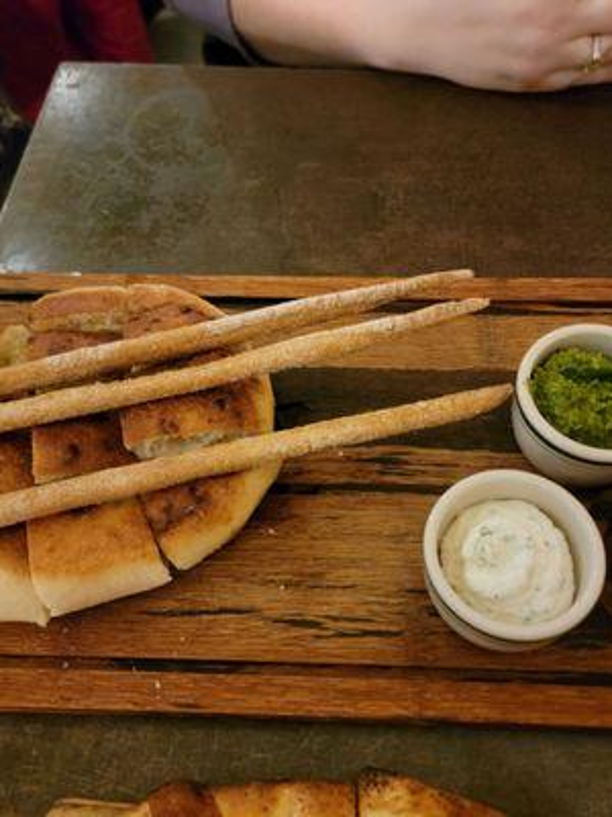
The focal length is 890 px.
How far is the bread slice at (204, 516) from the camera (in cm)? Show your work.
Opposite edges: (143, 508), (281, 469)
Real span ≈ 5.7 cm
Span in pixels = √((281 − 143)² + (508 − 469)²) = 143 px
Depth = focal length × real span ÷ span in pixels = 890 × 5.7 ÷ 143 = 35.5 cm
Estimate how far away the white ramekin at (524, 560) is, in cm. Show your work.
Opposite edges: (422, 560), (606, 560)
Real span ≈ 6.9 cm
Span in pixels = 606 − 422 = 184 px
Depth = focal length × real span ÷ span in pixels = 890 × 6.9 ÷ 184 = 33.4 cm
